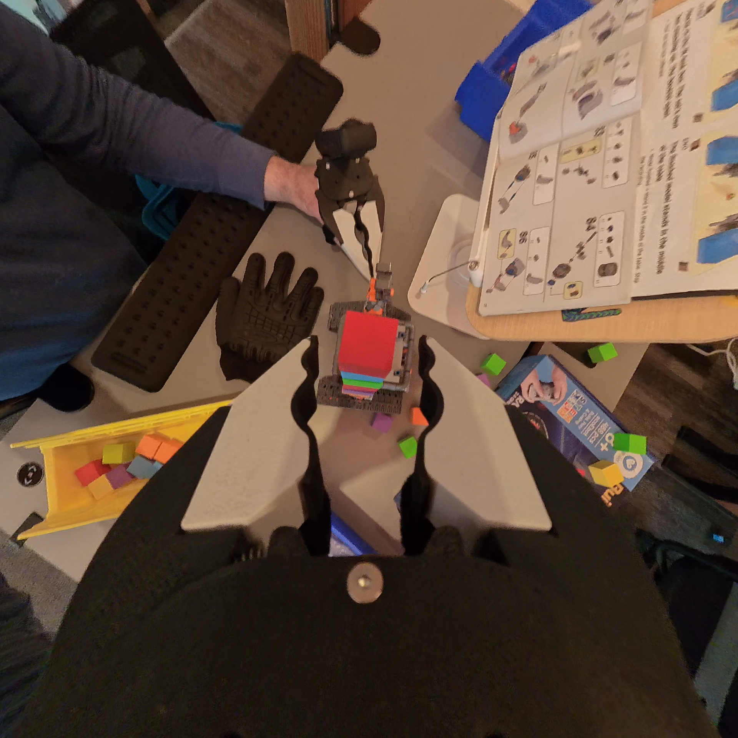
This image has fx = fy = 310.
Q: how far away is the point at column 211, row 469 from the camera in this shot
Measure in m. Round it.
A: It's roughly 0.07m from the lens.
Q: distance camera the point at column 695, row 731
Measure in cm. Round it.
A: About 4cm.
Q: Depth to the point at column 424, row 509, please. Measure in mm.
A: The camera is 77mm from the point at column 424, row 509.
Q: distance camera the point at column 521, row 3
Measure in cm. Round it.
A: 99cm.
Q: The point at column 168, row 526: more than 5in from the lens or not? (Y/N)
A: N
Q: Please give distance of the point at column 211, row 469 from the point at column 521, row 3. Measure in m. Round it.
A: That's roughly 1.60m.
